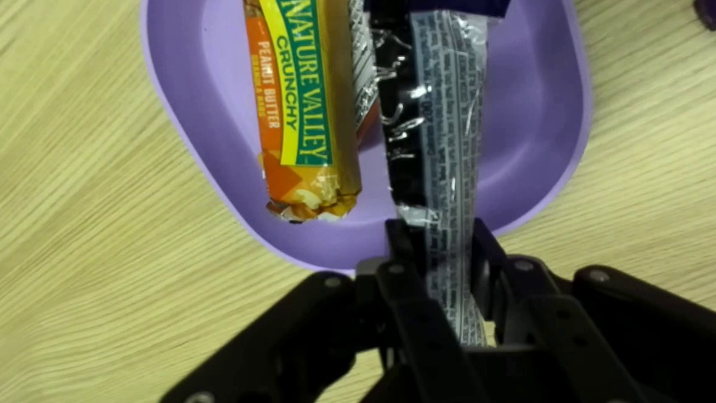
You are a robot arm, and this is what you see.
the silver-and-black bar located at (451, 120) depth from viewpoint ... 13.3 centimeters
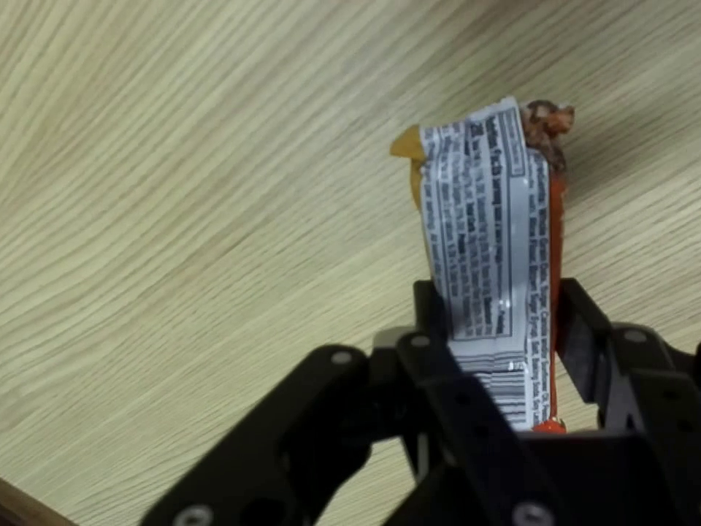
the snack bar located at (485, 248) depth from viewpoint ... 14.4 centimeters
